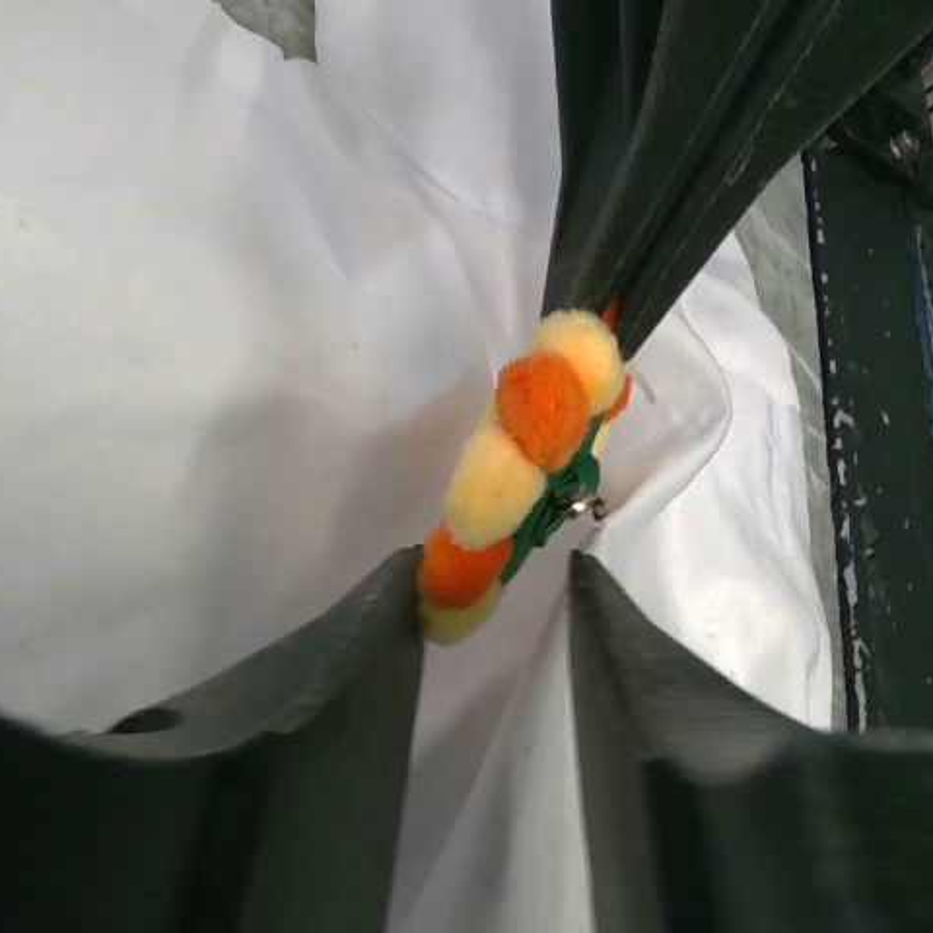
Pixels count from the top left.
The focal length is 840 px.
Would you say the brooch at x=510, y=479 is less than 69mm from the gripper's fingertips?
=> Yep
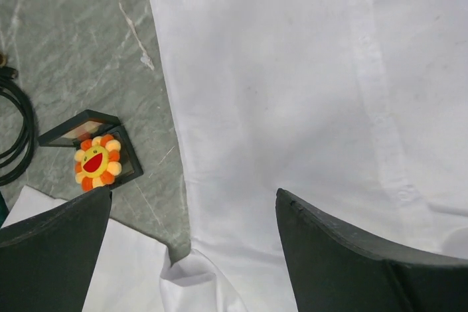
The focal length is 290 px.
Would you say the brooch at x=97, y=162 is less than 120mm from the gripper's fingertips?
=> Nope
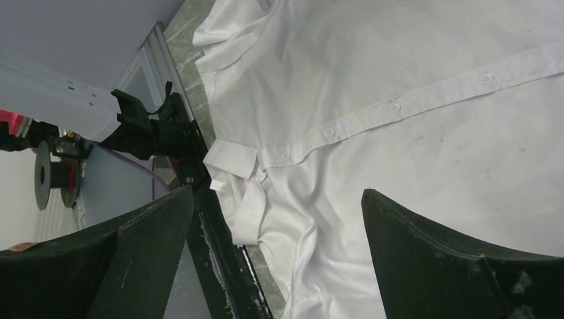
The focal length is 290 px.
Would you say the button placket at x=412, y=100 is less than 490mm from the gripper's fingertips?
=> Yep
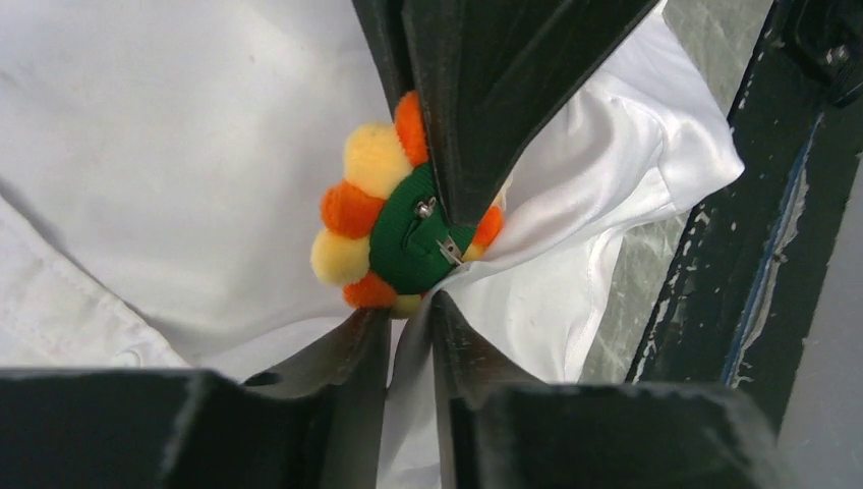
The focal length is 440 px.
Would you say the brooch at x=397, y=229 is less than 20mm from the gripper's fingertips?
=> Nope
